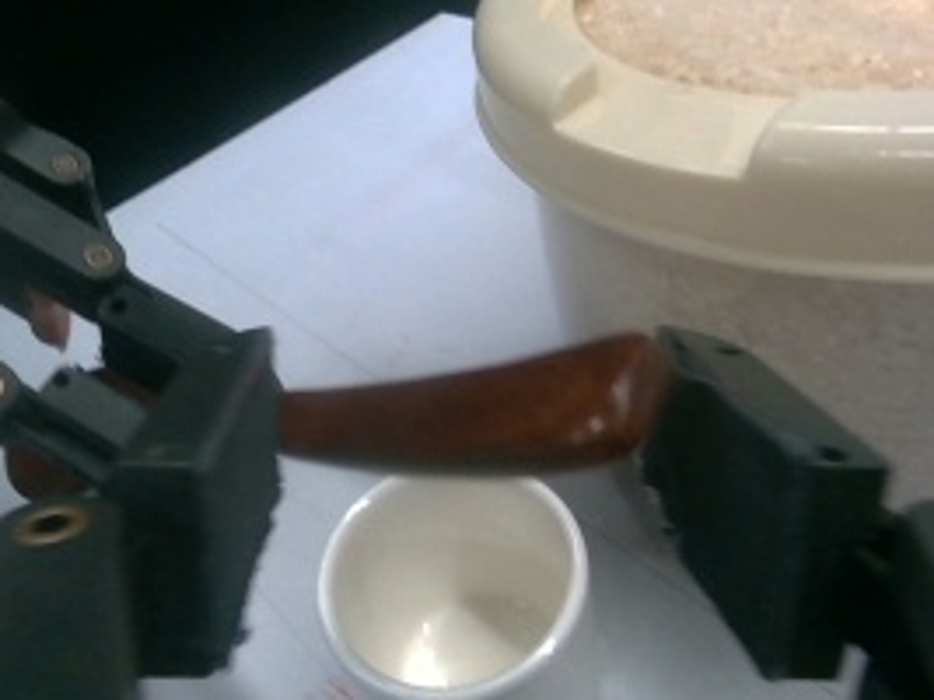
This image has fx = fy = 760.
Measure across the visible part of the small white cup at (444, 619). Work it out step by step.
Physical size ≈ 5.9 cm
Endpoints: (323, 619), (589, 619)
Size in the image = 589 − 323 = 266 px
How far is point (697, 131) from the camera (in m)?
0.14
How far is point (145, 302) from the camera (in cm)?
14.9
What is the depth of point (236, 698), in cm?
23.8
